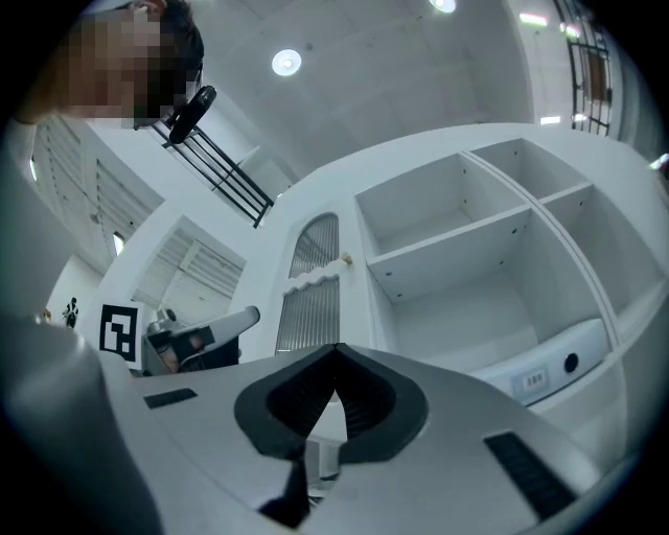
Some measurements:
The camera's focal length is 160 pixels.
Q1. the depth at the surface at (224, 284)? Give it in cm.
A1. 226.2 cm

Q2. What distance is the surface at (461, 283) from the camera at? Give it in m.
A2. 0.396 m

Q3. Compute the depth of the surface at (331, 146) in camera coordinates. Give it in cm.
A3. 338.6 cm

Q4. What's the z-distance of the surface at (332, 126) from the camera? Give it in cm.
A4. 300.8 cm

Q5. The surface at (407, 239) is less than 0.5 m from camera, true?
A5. No

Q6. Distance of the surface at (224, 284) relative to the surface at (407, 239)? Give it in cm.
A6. 270.2 cm

